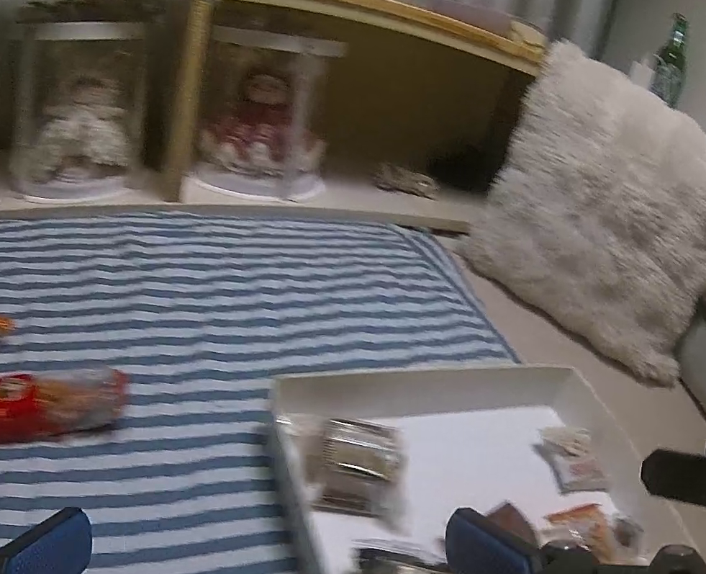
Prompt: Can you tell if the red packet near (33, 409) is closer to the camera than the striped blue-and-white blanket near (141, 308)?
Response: Yes.

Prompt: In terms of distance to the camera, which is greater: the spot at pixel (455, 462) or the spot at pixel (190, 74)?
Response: spot at pixel (190, 74)

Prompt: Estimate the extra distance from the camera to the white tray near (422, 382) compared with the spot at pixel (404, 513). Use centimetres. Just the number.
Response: 7.6

